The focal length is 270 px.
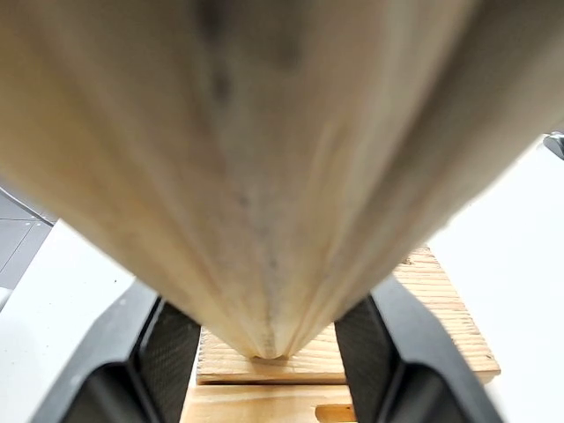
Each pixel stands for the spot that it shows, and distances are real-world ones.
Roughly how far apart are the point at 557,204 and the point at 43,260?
0.627m

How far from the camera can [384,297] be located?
0.214 feet

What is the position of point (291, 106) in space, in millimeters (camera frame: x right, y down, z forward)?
(2, -16, 35)

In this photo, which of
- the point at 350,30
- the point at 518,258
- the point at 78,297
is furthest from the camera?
the point at 518,258

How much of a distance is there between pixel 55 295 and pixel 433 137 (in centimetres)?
26.9

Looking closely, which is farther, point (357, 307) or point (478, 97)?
point (357, 307)

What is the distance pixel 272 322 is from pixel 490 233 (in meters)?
0.359

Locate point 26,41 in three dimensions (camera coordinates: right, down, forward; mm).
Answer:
(-30, -22, 31)

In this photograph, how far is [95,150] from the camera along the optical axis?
0.038 metres

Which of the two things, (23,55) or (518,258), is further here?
(518,258)

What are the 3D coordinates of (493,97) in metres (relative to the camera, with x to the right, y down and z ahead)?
(0.029, -0.017, 0.036)

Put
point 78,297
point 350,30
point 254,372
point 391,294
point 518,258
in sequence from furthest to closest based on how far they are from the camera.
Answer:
point 518,258
point 78,297
point 254,372
point 391,294
point 350,30

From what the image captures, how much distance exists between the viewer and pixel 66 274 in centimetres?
22.4

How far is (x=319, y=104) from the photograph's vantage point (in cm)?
3.5

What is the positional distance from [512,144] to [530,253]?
369mm

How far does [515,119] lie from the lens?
0.038 meters

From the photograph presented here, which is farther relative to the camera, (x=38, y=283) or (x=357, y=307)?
(x=38, y=283)

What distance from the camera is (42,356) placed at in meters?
0.181

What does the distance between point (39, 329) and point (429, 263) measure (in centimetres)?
26.8

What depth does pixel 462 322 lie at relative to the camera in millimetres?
131

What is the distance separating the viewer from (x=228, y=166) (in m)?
0.040

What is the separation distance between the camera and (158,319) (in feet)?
0.206
